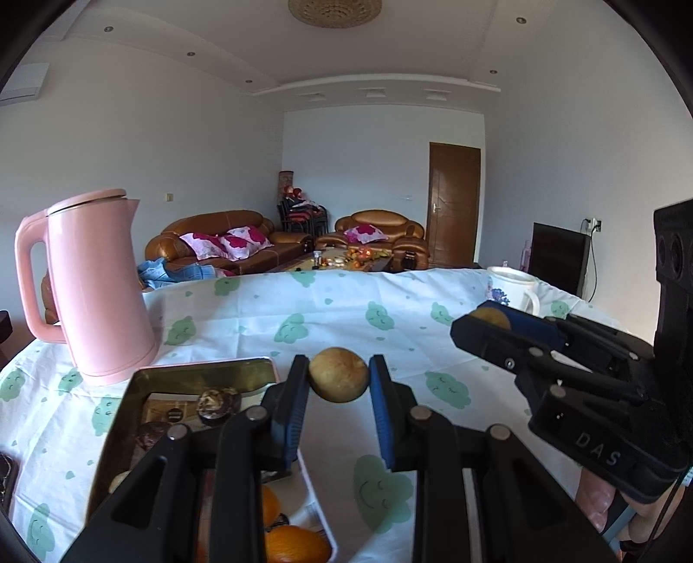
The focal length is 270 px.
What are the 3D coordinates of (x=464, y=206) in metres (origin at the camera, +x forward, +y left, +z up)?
(3.823, -2.052, 1.474)

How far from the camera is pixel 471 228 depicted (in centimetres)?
390.1

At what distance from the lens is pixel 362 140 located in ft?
12.78

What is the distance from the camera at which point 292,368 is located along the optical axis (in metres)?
0.10

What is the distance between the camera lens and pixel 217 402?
0.663 ft

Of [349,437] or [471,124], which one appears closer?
[349,437]

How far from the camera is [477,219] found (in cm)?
382.4

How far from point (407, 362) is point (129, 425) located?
31.3cm

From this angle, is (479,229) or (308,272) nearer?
(308,272)

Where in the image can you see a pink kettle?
(99, 286)

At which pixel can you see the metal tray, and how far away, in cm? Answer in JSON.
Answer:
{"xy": [203, 374], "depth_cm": 22.6}

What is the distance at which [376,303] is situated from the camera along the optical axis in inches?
17.87

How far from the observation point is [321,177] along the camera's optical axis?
4.26 meters

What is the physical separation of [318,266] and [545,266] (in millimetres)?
1712

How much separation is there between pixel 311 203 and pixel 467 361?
420.0 centimetres

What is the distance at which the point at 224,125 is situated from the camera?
2.80 metres

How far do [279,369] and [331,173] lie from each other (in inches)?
176.00

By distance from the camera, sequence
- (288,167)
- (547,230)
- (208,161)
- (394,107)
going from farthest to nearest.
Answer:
(288,167)
(394,107)
(208,161)
(547,230)

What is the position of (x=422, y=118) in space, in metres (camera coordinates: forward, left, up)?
(3.514, -1.396, 2.963)

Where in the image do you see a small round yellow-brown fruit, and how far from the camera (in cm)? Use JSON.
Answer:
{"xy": [338, 381], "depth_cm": 10.3}
